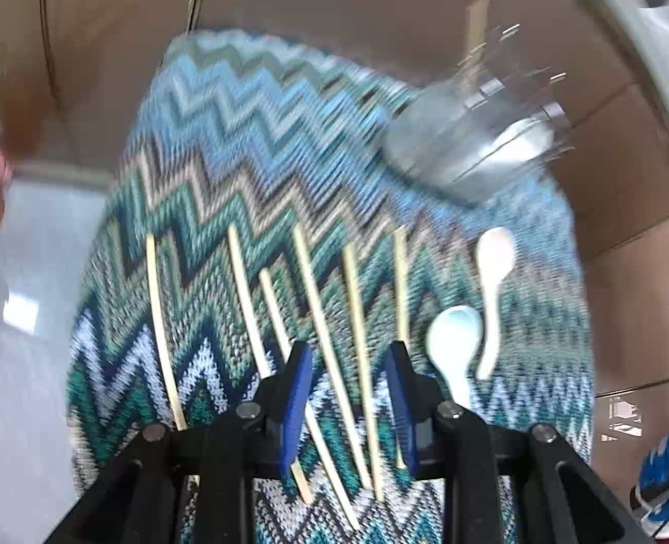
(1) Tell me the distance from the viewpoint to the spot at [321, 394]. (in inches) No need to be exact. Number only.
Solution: 8
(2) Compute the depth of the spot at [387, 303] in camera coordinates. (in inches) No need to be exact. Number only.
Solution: 10
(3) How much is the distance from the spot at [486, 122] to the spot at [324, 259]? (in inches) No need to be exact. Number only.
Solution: 7
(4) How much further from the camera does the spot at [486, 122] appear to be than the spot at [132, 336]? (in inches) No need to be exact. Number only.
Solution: 3
